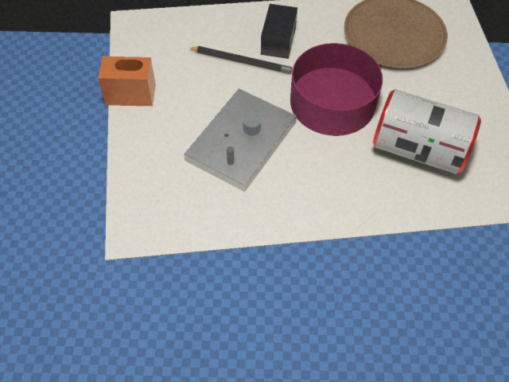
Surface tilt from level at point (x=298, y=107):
89°
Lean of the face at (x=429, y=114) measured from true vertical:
80°
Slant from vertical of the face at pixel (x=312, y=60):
0°
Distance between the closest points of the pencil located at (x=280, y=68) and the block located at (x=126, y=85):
76 mm
